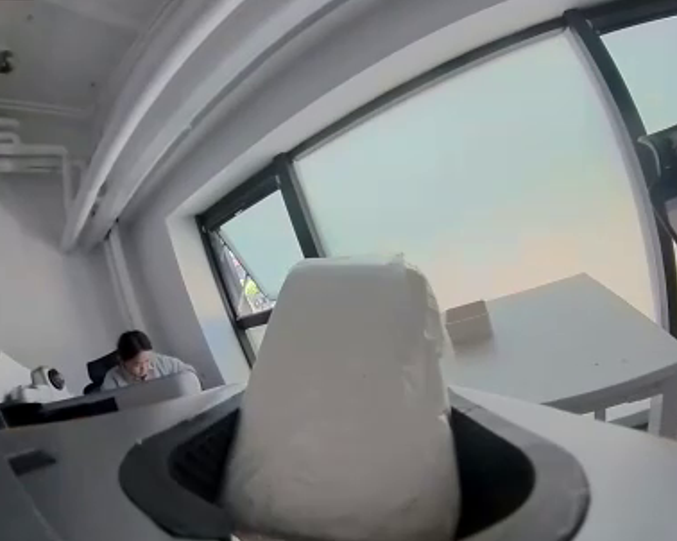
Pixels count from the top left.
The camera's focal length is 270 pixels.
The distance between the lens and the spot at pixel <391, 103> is 112.7 centimeters.
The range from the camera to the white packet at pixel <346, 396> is 7.7 centimeters.
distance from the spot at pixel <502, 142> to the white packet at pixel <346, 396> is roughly 131.5 centimeters
